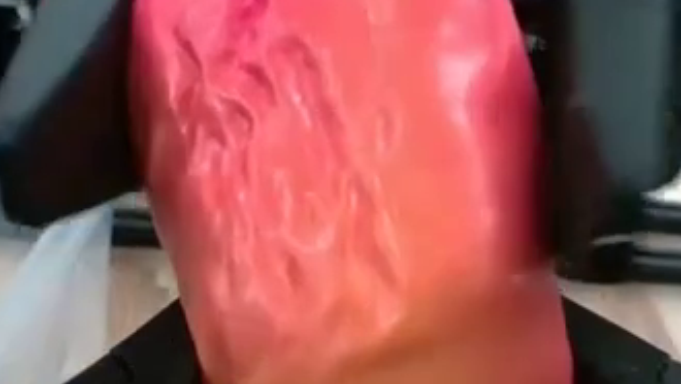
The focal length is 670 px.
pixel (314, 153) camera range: 68 mm
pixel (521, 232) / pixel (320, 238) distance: 21 mm
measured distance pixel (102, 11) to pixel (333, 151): 35 mm
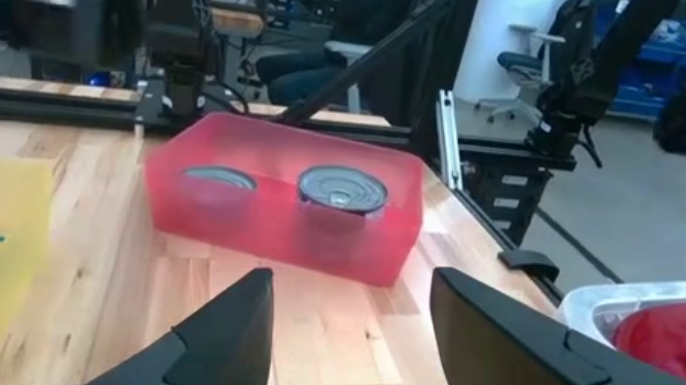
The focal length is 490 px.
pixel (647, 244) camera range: 2714 mm
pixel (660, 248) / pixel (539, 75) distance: 1675 mm
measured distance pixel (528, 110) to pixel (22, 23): 4030 mm
